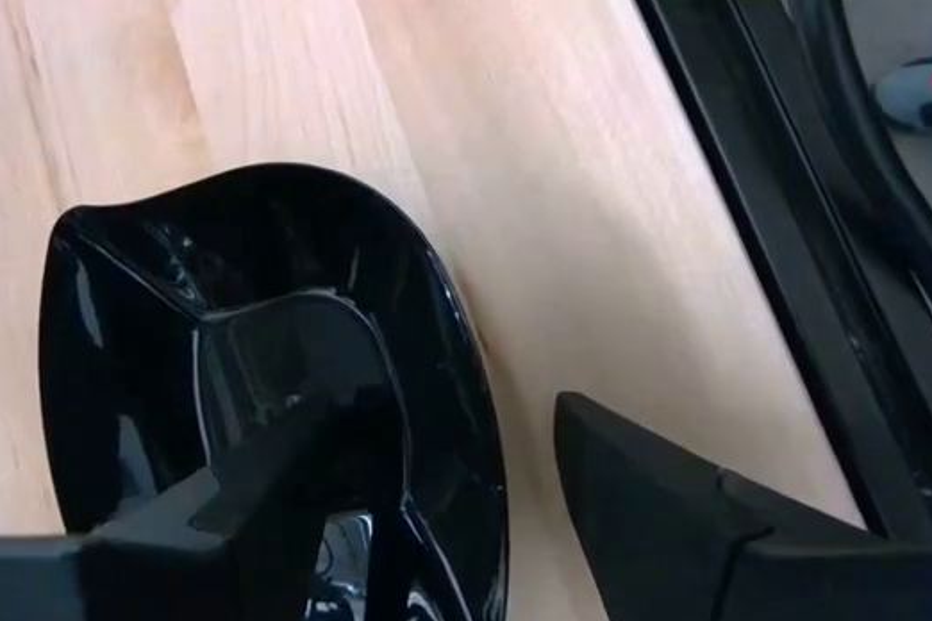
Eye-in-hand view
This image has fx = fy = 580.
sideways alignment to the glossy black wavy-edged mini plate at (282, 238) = left: 3 cm
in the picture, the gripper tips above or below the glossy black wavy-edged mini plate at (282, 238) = below
